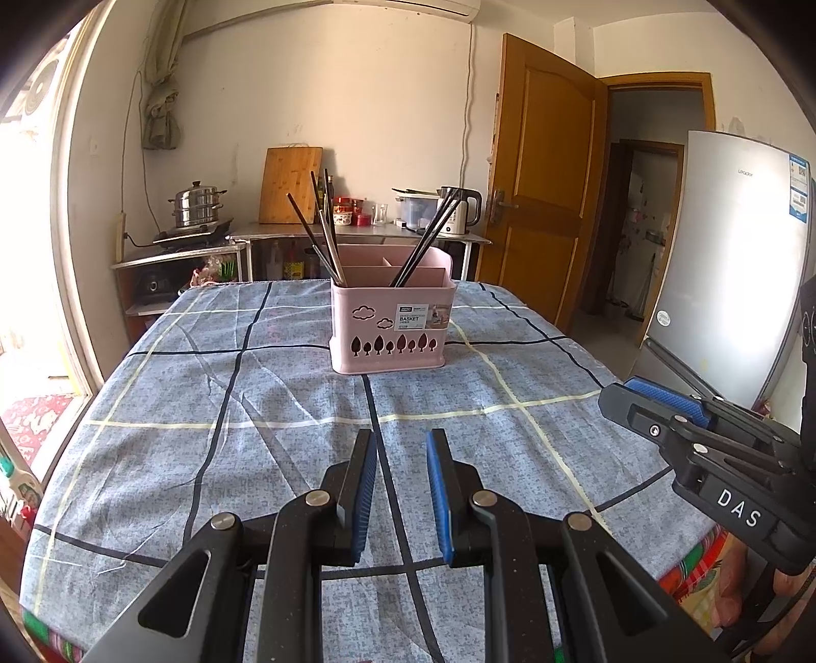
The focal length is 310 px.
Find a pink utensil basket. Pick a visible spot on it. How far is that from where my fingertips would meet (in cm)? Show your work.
Where the fingertips would meet: pixel (403, 438), depth ≈ 13.1 cm
Pink utensil basket: pixel (383, 328), depth ≈ 36.9 cm
Forward = object depth - fingertip depth = 36.9 - 13.1 = 23.8 cm
Right of the fingertips ≈ -2.4 cm
Down from the fingertips ≈ -6.9 cm
Total distance = √(forward² + right² + down²) = √(23.8² + (-2.4)² + (-6.9)²) = 24.9 cm
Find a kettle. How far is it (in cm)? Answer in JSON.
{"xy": [457, 226], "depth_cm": 134.0}
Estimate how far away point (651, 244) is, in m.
2.783
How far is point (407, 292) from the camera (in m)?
0.351
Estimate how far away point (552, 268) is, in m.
1.682
